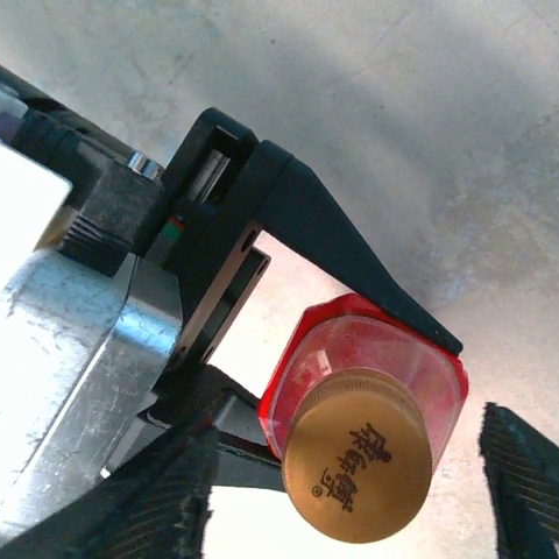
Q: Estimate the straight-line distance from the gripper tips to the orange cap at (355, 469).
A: 0.011 metres.
